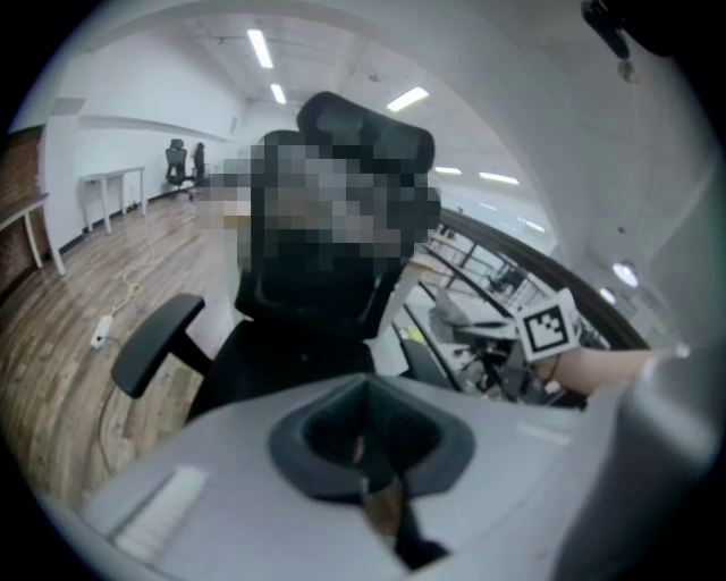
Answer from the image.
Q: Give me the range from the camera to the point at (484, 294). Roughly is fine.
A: 57 cm
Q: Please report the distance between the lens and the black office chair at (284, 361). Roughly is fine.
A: 44 cm
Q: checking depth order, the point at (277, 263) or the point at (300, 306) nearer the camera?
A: the point at (277, 263)
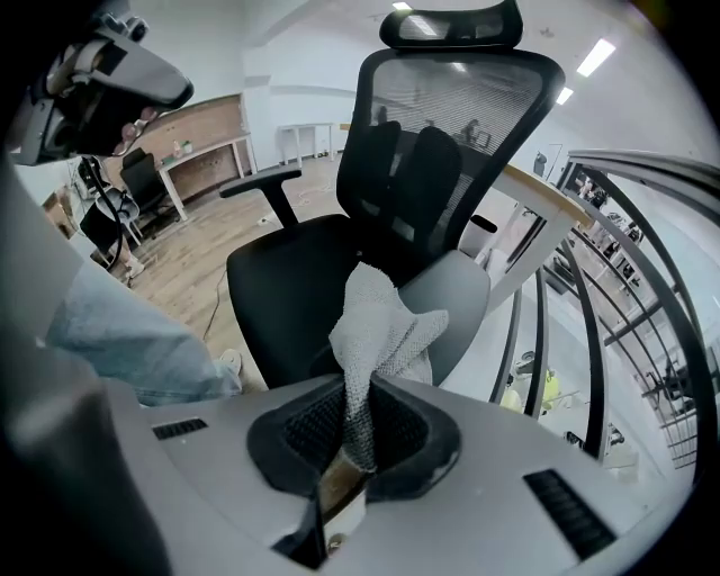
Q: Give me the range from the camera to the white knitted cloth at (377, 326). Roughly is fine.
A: 11 cm
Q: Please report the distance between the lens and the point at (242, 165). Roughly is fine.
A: 212 cm
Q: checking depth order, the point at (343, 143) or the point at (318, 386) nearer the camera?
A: the point at (318, 386)
